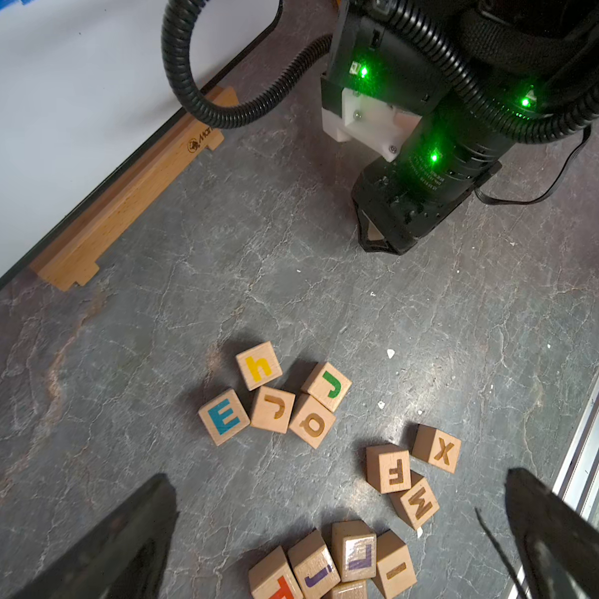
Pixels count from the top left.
[INFO] sensor-to-whiteboard at (x=16, y=98) distance (millimeters): 178
[INFO] the wooden stand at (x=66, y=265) offset from the jaw tips along pointing direction (millimeters): 142
[INFO] jaw alignment to the wooden stand (millimeters; positive means left and up): [+179, +6]
